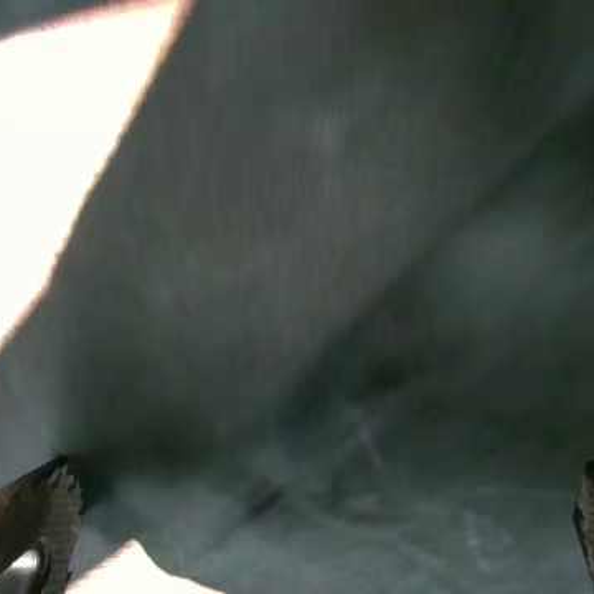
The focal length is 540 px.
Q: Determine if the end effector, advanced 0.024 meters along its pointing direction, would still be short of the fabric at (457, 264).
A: yes
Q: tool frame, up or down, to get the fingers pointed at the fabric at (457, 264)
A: For pointing at the fabric at (457, 264), the required vertical shift in the gripper's frame is up.
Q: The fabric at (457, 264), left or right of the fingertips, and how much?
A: Compared with the fingertips, the fabric at (457, 264) sits off to the side by 2.8 centimeters to the right.
